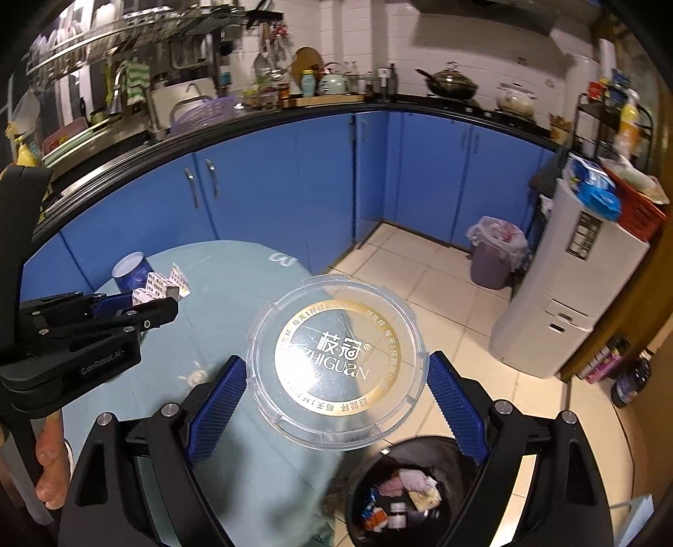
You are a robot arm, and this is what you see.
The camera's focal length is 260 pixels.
Operator: Give me the range from the camera to the point at (414, 86). [meters]
Robot: 1.34 m
Operator: Depth of the point at (159, 291) from the viewer? [meters]
Robot: 0.16 m
Operator: Is the point at (437, 251) further back in the scene than the point at (213, 415)?
Robot: yes
Operator: distance camera the point at (377, 205)
[meters]
Robot: 1.47 m
Operator: Length of the straight line joining the point at (213, 415) and the point at (159, 291)? [meters]
Robot: 0.13 m
